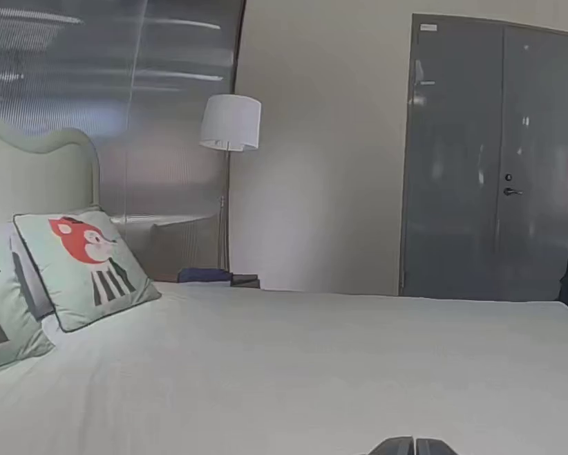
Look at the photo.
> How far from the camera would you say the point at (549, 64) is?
2.35 m.
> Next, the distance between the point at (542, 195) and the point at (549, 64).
1.05 m.
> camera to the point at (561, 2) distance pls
2.27 m.
